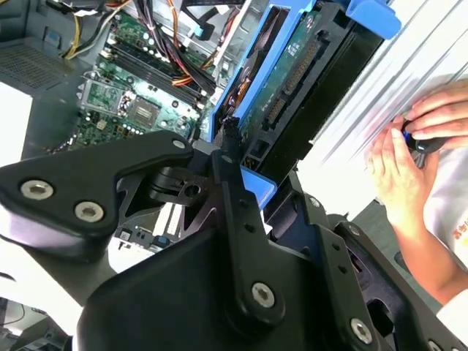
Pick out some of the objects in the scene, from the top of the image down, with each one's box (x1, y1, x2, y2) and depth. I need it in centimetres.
1. green circuit board: [240, 12, 321, 143]; 11.3 cm
2. green circuit board: [113, 13, 214, 74]; 40.0 cm
3. green circuit board: [76, 58, 200, 146]; 45.7 cm

